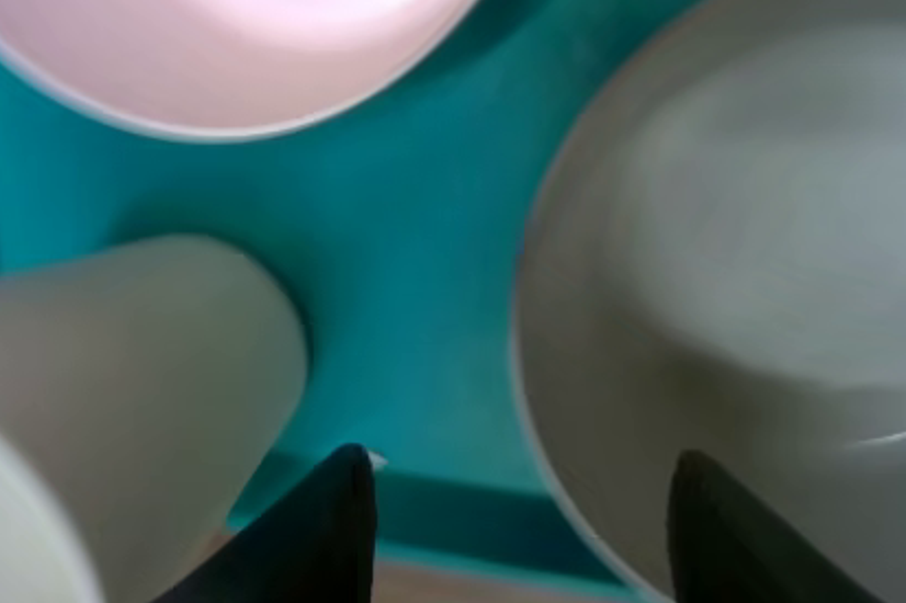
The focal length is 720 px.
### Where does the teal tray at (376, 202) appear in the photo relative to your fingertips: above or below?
above

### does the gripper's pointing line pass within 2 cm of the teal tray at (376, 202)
no

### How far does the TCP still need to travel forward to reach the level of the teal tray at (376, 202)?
around 3.2 in

